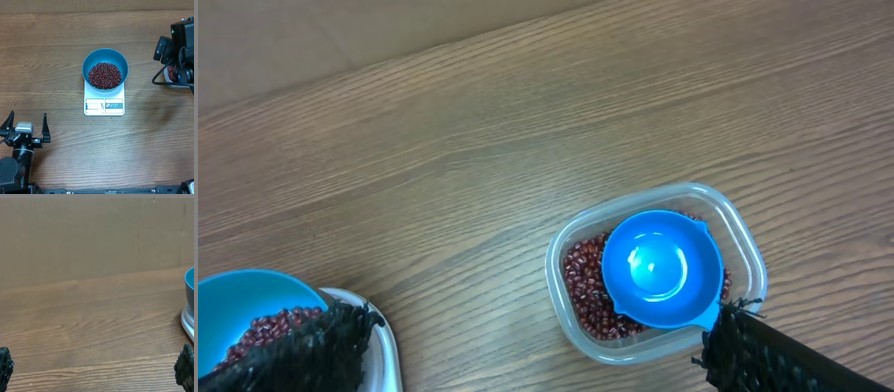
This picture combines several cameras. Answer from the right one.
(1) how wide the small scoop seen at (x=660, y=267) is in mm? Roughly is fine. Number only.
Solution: 89
